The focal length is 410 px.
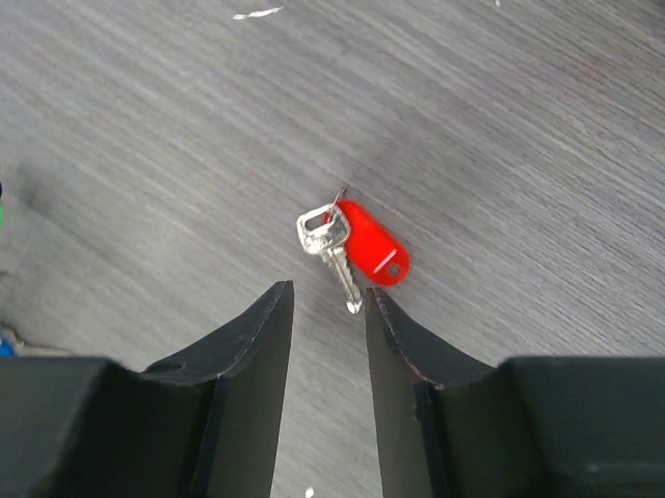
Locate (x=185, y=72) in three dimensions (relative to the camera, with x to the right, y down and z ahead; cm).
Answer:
(-7.4, -8.7, 20.0)

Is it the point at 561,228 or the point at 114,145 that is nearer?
the point at 561,228

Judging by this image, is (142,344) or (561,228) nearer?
(561,228)

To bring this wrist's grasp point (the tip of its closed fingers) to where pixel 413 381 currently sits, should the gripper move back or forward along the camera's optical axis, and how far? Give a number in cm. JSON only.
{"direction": "back", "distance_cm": 8.4}

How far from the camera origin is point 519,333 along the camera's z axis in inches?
7.48

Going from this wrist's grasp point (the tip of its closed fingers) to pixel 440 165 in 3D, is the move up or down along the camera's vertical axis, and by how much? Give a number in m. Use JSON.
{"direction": "up", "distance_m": 0.057}

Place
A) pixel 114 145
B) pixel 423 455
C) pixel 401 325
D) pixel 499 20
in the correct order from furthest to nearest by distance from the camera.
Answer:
1. pixel 114 145
2. pixel 499 20
3. pixel 401 325
4. pixel 423 455

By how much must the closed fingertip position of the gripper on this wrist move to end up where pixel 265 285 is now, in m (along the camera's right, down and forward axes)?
(-0.031, 0.000, 0.052)

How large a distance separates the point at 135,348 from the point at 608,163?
0.807 ft

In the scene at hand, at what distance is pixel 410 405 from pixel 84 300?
0.680 feet

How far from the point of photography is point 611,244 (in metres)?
0.18

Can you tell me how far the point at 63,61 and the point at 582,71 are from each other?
252 mm

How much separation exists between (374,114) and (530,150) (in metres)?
0.07

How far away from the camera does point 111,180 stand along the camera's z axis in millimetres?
207

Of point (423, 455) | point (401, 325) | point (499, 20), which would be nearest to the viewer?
point (423, 455)

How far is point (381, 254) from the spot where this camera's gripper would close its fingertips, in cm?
5.2

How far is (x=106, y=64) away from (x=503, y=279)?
22.3cm

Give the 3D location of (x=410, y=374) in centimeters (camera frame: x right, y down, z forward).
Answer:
(1.3, 2.2, 7.1)

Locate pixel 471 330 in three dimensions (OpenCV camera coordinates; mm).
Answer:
(65, 39, 192)

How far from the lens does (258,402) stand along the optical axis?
8.4 centimetres

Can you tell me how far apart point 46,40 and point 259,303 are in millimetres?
194

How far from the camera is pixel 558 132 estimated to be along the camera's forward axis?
7.22 inches

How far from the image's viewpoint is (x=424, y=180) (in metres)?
0.19

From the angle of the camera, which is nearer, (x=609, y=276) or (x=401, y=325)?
(x=401, y=325)

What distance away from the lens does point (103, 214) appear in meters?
0.21

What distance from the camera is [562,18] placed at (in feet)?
0.59

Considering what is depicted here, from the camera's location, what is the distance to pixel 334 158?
19.5 centimetres
